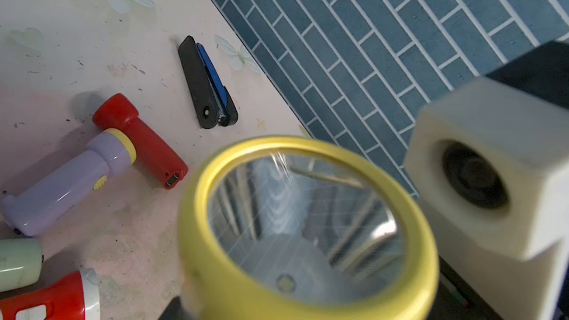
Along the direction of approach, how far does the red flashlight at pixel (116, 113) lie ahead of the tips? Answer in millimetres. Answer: Approx. 244 millimetres.
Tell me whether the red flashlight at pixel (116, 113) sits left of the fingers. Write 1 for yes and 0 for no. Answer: 1
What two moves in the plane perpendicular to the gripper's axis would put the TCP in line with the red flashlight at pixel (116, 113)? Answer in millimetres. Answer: Left: 160 millimetres / down: 46 millimetres.
